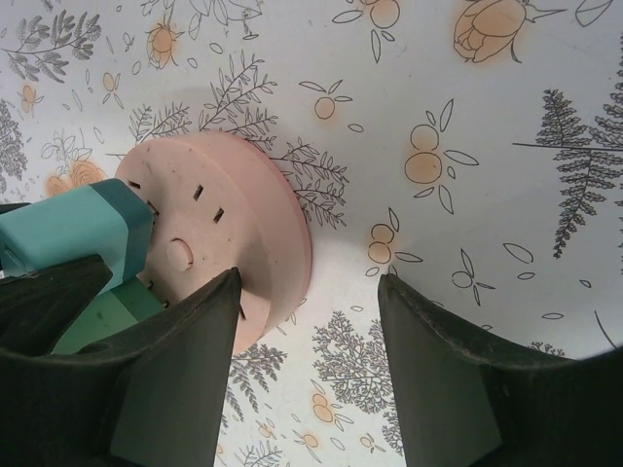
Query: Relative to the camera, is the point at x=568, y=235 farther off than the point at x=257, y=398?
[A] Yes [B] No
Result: B
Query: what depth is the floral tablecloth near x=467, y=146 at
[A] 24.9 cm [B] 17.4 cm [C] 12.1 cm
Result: C
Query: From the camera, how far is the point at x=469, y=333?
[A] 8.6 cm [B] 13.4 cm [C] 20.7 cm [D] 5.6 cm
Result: A
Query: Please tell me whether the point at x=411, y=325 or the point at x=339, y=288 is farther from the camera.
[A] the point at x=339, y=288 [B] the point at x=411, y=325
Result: A
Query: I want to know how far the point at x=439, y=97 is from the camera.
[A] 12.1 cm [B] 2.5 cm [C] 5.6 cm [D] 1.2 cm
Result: A
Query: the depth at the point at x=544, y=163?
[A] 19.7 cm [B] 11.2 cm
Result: B
